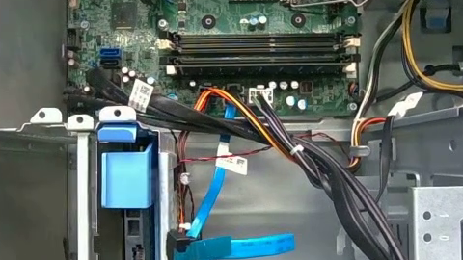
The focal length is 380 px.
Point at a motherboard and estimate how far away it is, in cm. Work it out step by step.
Location: (180, 8)
Endpoints: (68, 16), (358, 16)
Size in the image = 358 - 68 = 290 px
Physical size ≈ 24.5 cm
Depth = focal length × physical size / size in the image = 380 × 24.5 / 290 = 32.1 cm
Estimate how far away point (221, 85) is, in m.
0.315
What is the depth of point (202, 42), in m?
0.314
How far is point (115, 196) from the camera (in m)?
0.180
